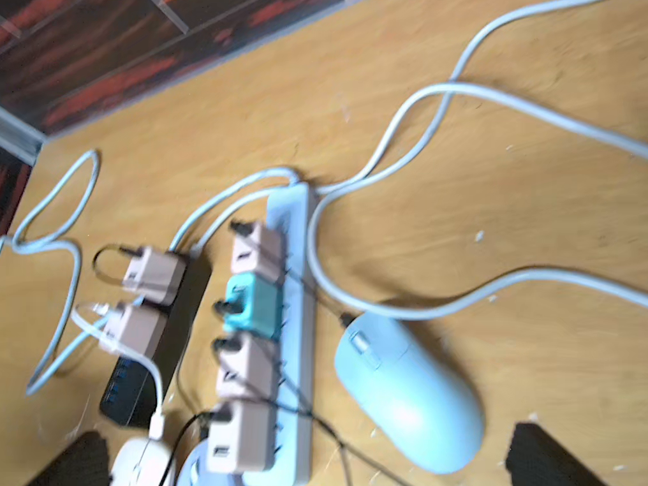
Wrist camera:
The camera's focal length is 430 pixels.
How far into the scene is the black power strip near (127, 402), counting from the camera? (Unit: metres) 0.397 metres
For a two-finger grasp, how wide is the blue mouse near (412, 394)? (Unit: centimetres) 5.5 centimetres
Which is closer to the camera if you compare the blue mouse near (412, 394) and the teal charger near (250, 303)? the blue mouse
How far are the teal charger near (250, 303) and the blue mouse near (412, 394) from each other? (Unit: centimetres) 12.6 centimetres
